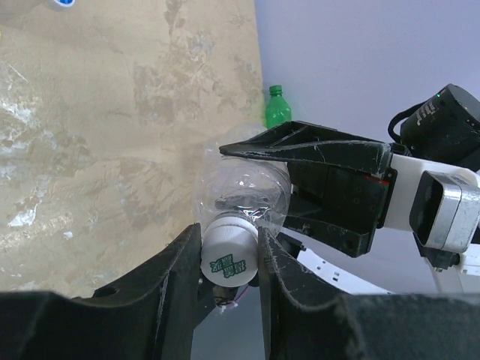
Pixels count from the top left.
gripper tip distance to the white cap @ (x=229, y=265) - 0.8 inches
